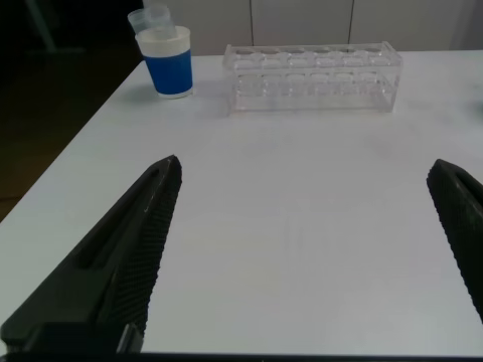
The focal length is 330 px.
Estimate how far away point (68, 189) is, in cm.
34.8
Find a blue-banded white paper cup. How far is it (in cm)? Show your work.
Location: (166, 53)
Endpoints: (163, 39), (166, 97)
Size in pixels = √((166 − 163)² + (97 − 39)²) = 58 px
Real size ≈ 8.7 cm
Distance = focal length × real size ÷ size in pixels = 330 × 8.7 ÷ 58 = 49.5 cm
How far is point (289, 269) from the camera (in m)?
0.265
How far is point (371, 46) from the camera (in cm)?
46.3
